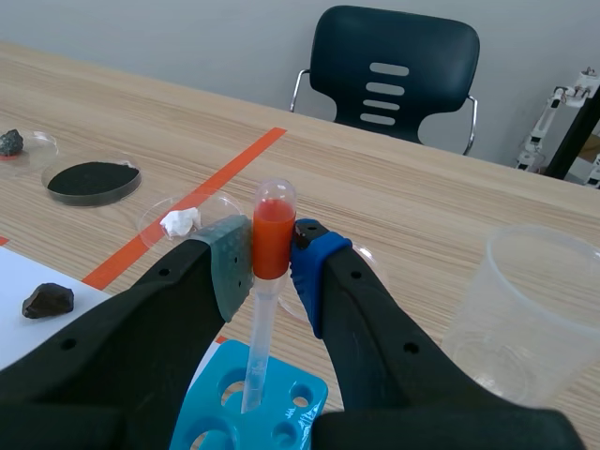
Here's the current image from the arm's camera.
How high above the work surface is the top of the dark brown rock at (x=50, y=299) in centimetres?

roughly 1.9 centimeters

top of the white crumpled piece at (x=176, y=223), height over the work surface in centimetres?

roughly 1.5 centimeters

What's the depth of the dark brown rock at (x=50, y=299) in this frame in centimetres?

roughly 23.8 centimeters

